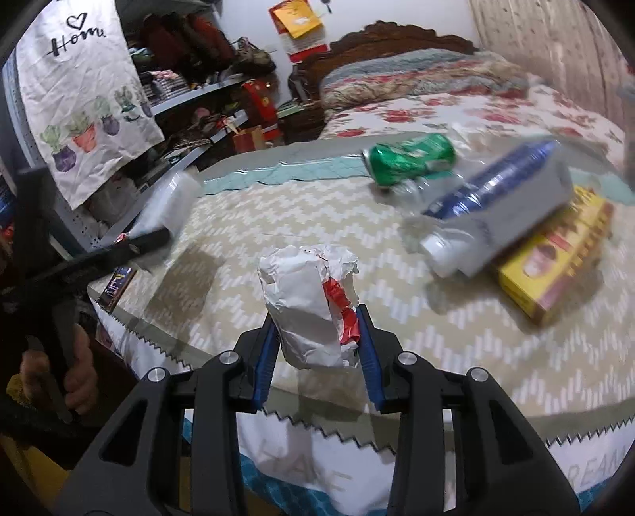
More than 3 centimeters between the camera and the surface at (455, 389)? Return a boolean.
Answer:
True
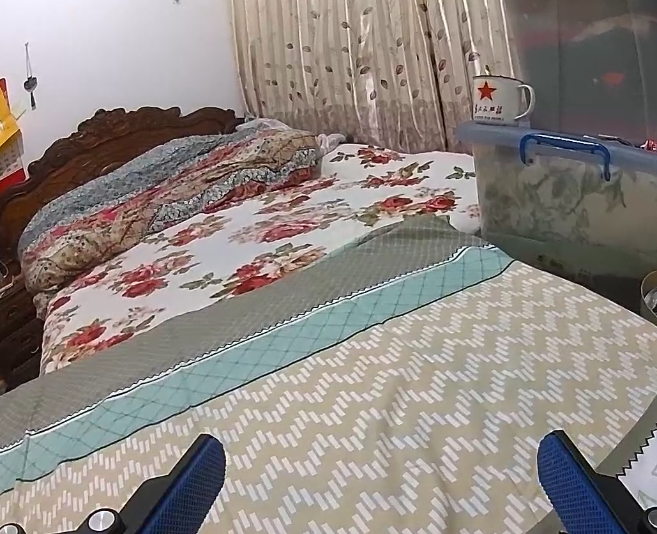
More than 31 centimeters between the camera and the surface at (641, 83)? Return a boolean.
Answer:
True
